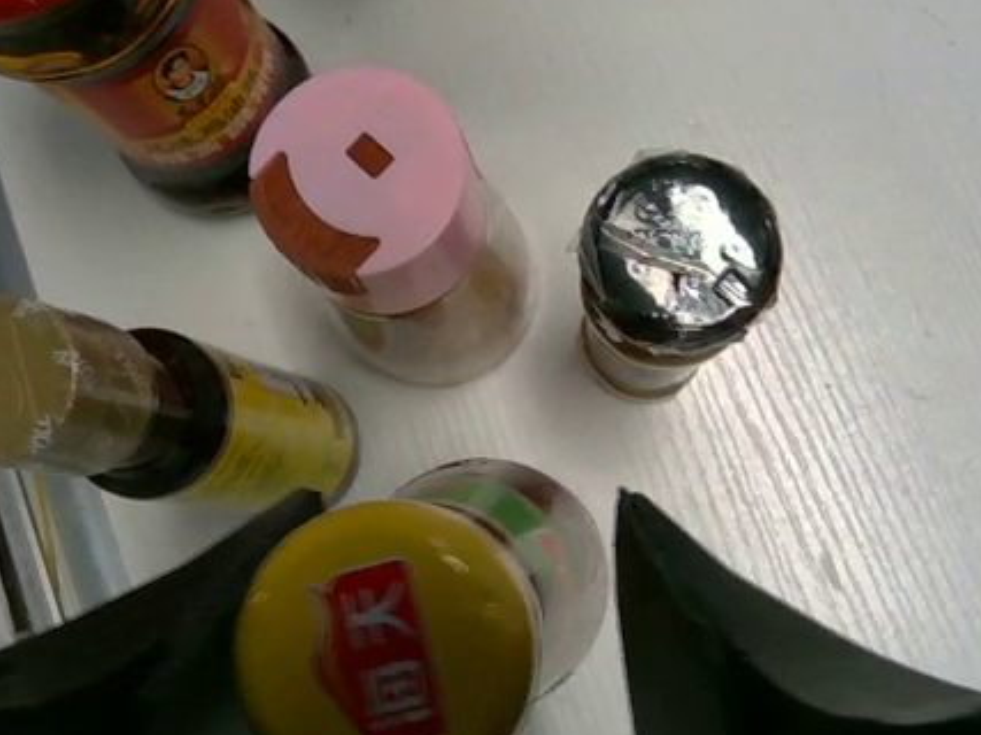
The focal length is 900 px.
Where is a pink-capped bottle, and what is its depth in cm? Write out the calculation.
Position in the image: (371, 194)
Opposite edges: (311, 279), (479, 175)
Apparent size = sqrt((479 - 311)^2 + (279 - 175)^2) = 198 px
True size ≈ 4.1 cm
Distance = focal length * true size / apparent size = 900 * 4.1 / 198 = 18.6 cm
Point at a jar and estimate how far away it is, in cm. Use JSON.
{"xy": [405, 628], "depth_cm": 9.7}
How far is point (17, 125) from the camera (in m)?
0.313
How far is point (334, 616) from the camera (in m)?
0.097
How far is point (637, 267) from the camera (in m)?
0.180
